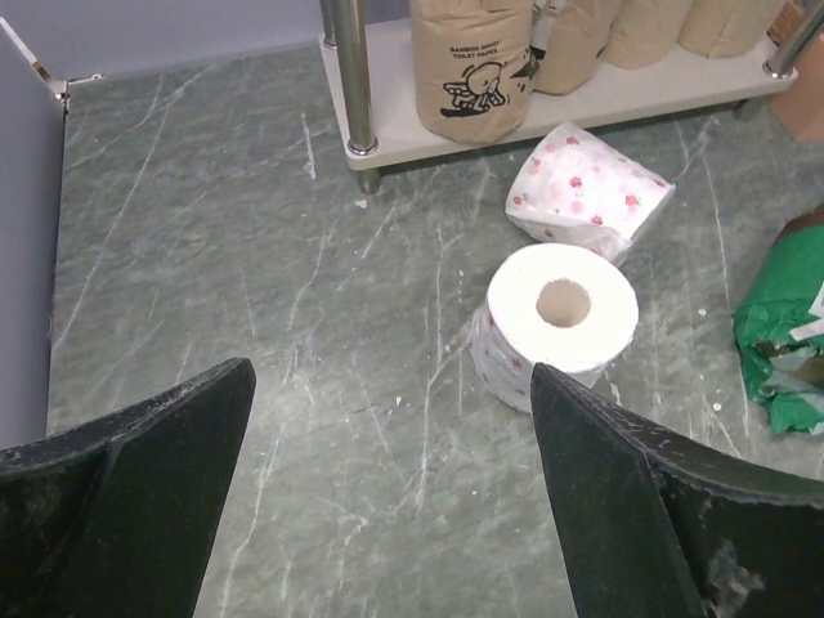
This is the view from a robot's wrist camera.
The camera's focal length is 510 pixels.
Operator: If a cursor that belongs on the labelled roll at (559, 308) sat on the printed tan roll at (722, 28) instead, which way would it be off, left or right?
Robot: right
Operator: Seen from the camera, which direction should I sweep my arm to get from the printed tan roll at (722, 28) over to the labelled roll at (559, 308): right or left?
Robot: left
